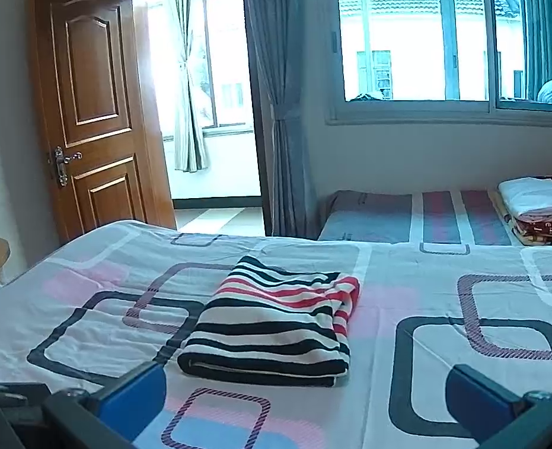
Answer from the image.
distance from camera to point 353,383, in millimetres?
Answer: I'd estimate 525 mm.
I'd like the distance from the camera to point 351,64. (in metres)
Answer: Point 351,64 sits about 2.269 m away.
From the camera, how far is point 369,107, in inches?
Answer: It's roughly 87.2 in from the lens.
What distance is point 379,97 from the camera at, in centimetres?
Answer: 233.6 cm.
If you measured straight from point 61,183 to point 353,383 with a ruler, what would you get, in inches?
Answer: approx 75.2 in
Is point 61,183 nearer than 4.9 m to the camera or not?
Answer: yes
